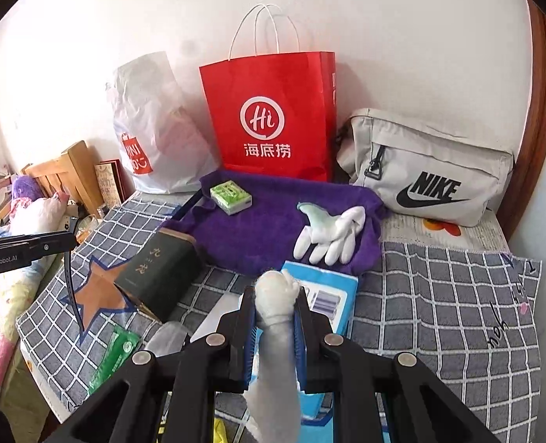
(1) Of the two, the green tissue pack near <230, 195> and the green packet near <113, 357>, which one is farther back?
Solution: the green tissue pack
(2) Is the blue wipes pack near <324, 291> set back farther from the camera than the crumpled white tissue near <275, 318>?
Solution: yes
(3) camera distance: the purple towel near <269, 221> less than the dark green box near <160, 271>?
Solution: no
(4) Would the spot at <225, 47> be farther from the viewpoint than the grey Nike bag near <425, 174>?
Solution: yes
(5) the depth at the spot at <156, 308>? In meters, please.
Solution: It's about 0.274m away.
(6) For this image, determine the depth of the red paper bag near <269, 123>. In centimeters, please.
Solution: It's about 41.0cm away.
